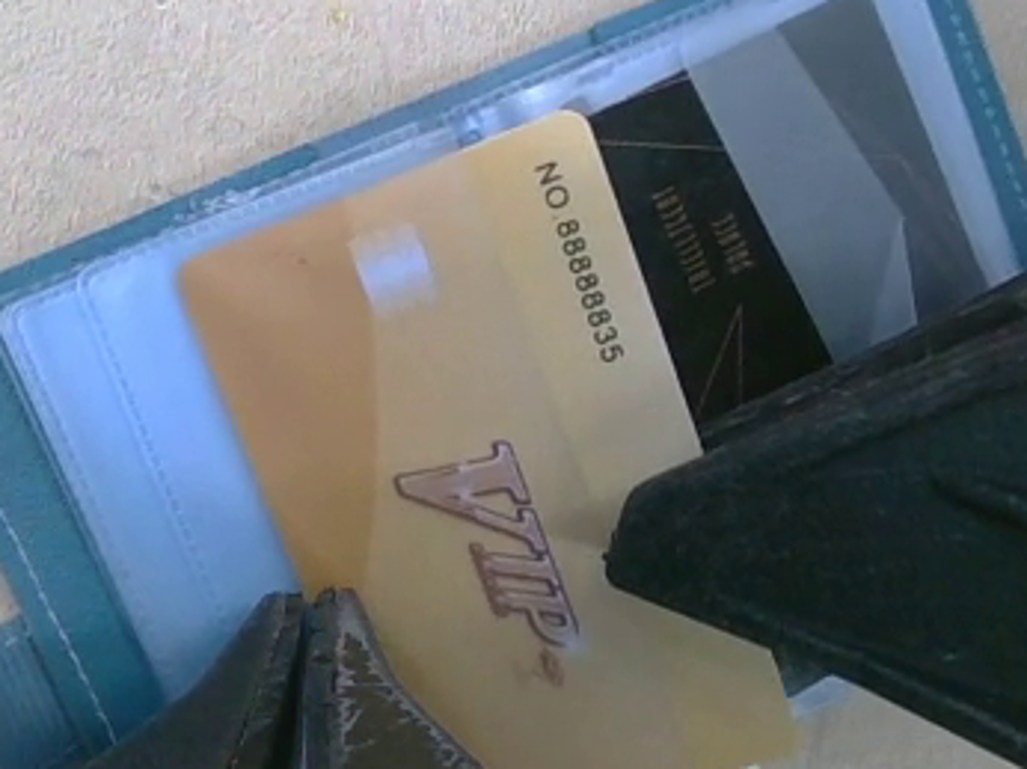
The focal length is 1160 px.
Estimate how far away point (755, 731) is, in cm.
14.9
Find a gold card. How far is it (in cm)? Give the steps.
Pixel: (437, 351)
Endpoints: (301, 572), (693, 425)
Size in pixels = sqrt((693 - 301)^2 + (572 - 425)^2) = 419 px
True size: about 5.3 cm
Depth = focal length * true size / size in pixels = 1160 * 5.3 / 419 = 14.7 cm
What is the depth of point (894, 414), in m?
0.115
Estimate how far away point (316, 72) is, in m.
0.154
